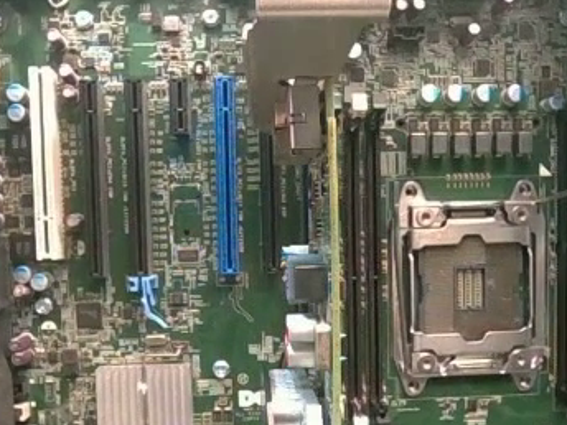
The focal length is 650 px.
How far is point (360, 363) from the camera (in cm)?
31.1
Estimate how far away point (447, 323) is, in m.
0.313
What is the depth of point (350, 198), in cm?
30.7
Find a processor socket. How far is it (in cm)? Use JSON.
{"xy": [468, 261], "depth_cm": 31.2}
